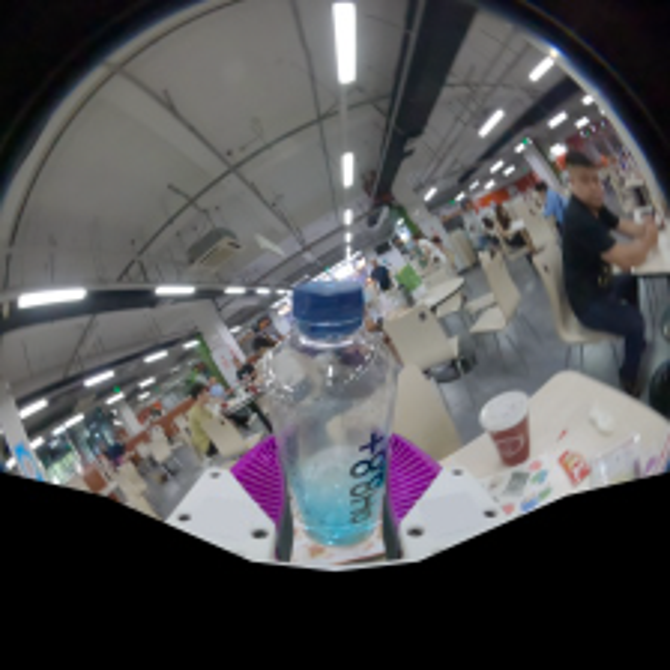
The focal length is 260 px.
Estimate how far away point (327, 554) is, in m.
0.37
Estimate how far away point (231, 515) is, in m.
0.07
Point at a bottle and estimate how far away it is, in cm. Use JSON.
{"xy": [330, 381], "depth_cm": 8.8}
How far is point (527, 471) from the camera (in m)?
0.31
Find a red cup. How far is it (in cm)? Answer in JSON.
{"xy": [503, 417], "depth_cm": 33.6}
